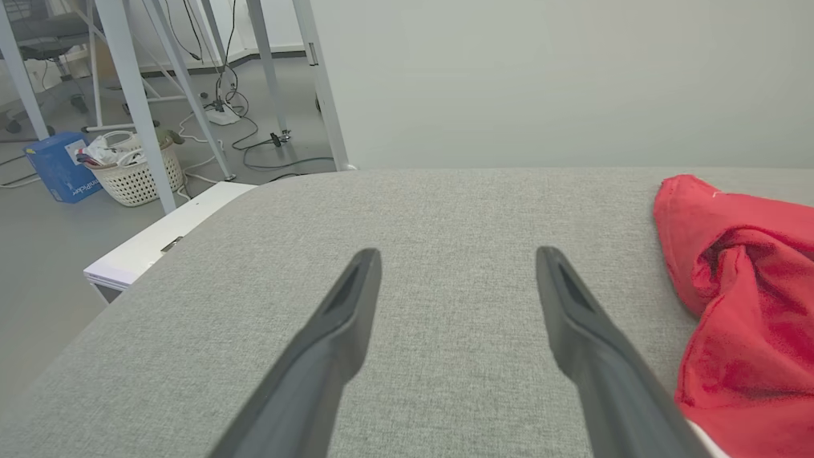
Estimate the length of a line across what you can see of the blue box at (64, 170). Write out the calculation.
Real span ≈ 21.8 cm
Opposite edges: (50, 136), (78, 201)
Apparent span = √((78 - 50)² + (201 - 136)²) = 71 px
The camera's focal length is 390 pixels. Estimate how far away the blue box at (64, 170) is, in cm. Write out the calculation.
Distance = focal length × real span / apparent span = 390 × 21.8 / 71 = 119.7 cm
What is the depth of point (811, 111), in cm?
52.2
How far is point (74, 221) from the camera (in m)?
1.192
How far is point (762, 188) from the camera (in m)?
0.344
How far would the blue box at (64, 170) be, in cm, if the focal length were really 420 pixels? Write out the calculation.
Distance = focal length × real span / apparent span = 420 × 21.8 / 71 = 129.0 cm
